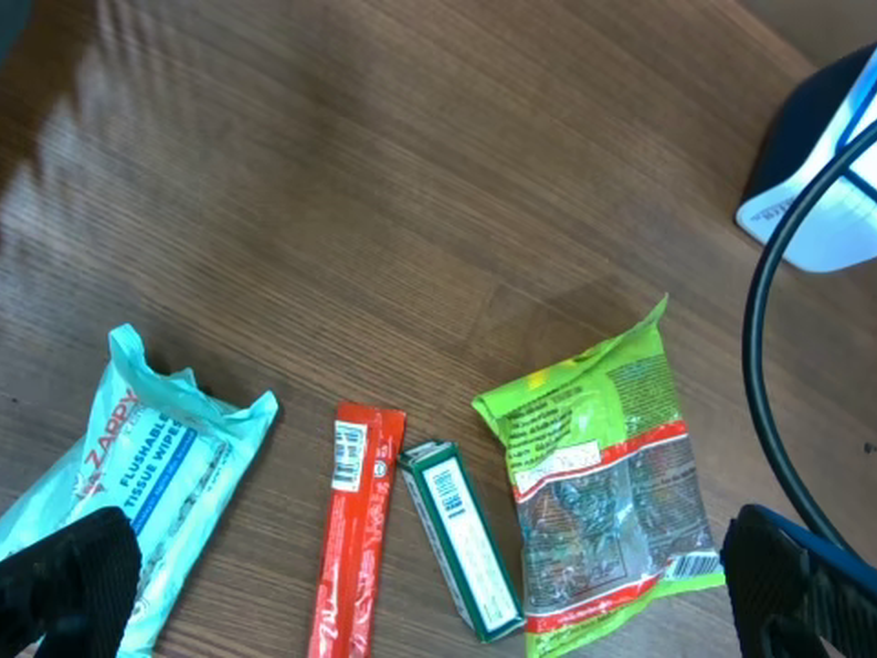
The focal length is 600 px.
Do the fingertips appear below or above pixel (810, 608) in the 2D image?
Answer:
above
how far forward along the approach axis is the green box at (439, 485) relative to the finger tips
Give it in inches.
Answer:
~5.8 in
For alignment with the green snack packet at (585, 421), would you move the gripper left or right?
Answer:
right
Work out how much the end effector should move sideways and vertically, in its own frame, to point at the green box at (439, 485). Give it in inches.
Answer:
right by 0.1 in / down by 4.5 in
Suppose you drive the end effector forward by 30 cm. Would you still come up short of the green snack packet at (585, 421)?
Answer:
no
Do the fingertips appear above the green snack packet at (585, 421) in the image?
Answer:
no
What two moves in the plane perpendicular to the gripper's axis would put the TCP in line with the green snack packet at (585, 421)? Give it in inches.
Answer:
right by 3.0 in / down by 4.1 in
